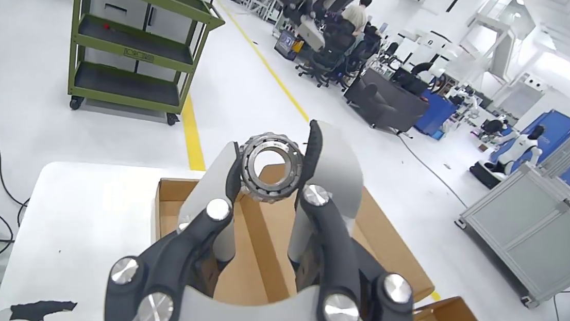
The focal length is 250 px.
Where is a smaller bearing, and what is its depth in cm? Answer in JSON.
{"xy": [264, 191], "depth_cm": 12.0}
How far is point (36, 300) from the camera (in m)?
0.335
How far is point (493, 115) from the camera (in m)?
5.008
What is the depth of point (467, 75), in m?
5.139
